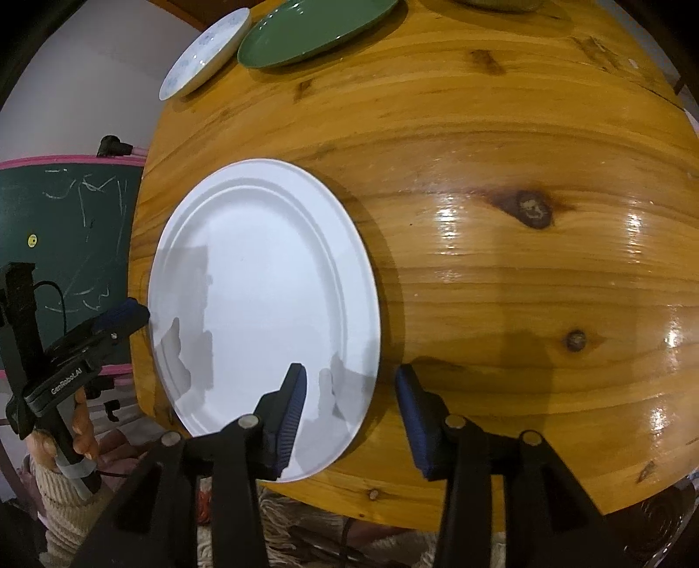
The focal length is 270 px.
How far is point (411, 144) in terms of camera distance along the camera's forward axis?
0.423 ft

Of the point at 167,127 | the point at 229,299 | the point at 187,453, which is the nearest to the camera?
the point at 187,453

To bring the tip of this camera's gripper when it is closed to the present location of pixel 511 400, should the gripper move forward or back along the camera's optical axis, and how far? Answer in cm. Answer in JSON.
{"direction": "back", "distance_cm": 1.8}

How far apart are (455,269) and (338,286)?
5.8cm

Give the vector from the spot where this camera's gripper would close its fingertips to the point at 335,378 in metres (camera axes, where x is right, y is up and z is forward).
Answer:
(-0.009, -0.003, 0.002)

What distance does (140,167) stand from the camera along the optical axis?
0.435m

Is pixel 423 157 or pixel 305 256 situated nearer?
pixel 423 157

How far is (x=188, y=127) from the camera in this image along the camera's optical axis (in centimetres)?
22.1

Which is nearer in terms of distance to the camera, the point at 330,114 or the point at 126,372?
the point at 330,114

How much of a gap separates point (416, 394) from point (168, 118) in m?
0.447

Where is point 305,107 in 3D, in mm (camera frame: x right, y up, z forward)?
(-33, 142, 156)

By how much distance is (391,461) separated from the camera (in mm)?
135

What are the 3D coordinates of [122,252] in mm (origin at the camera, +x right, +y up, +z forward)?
(-514, 110, 432)

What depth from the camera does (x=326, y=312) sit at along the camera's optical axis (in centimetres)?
14.5

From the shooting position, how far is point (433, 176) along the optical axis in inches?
4.93

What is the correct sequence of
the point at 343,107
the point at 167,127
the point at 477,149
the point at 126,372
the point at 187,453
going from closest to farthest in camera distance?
1. the point at 187,453
2. the point at 477,149
3. the point at 343,107
4. the point at 167,127
5. the point at 126,372

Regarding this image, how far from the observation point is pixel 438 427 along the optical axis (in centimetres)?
7.4

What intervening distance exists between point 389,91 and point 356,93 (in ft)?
0.078

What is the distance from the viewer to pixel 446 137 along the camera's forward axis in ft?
0.398

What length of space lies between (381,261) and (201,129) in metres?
0.248

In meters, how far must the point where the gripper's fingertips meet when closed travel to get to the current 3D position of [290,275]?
0.068

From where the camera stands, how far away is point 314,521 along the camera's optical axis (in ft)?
0.561

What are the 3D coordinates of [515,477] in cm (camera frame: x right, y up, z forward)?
(4.4, -4.7, 4.9)

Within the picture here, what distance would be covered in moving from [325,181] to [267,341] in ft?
0.344

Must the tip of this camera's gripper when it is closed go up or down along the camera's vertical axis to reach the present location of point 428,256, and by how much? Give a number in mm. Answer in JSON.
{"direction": "up", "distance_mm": 58}

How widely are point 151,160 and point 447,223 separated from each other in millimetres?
390
